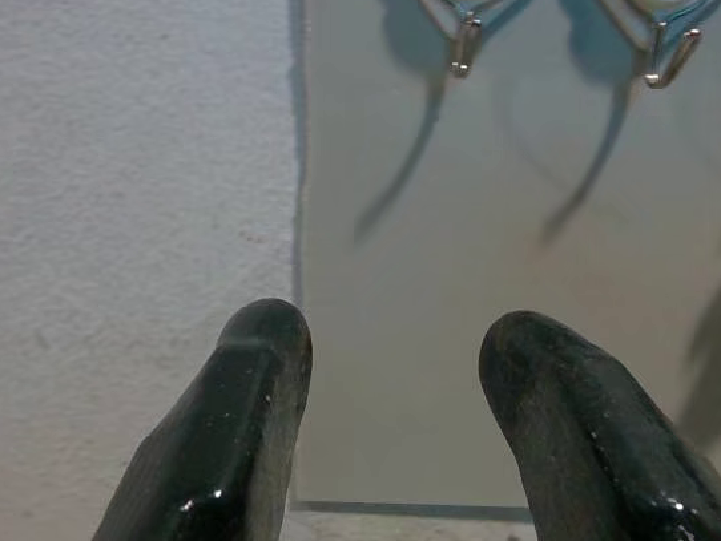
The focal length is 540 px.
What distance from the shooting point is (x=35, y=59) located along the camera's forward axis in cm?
18.6

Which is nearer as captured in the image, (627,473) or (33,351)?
(627,473)

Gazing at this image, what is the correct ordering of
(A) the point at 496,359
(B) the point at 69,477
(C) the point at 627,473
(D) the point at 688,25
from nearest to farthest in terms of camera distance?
1. (C) the point at 627,473
2. (A) the point at 496,359
3. (D) the point at 688,25
4. (B) the point at 69,477

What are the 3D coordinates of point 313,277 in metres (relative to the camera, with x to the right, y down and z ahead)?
(-0.017, 0.002, 0.201)

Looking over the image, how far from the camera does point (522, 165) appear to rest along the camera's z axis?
0.189 m

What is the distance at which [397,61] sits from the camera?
0.181 metres

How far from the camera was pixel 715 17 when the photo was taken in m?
0.177

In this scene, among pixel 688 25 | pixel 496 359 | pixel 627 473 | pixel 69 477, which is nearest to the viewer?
pixel 627 473

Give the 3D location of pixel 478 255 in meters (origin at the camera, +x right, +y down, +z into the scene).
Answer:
(0.043, -0.005, 0.196)

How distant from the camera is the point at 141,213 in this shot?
0.197m

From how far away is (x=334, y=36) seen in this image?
0.590ft

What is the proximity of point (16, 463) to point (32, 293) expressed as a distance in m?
0.078

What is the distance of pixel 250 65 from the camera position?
18.4cm

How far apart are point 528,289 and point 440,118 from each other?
69 millimetres

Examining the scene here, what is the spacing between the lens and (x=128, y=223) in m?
0.198

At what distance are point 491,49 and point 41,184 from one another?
0.164 metres

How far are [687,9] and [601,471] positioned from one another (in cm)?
17.0

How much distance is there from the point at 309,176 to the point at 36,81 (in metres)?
0.099

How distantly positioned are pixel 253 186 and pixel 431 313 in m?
0.079

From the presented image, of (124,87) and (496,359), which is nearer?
(496,359)

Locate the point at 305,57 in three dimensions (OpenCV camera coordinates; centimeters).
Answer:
(-1.8, -7.1, 18.2)

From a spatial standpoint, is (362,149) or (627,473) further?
(362,149)

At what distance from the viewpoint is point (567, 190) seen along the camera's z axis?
19.1 centimetres
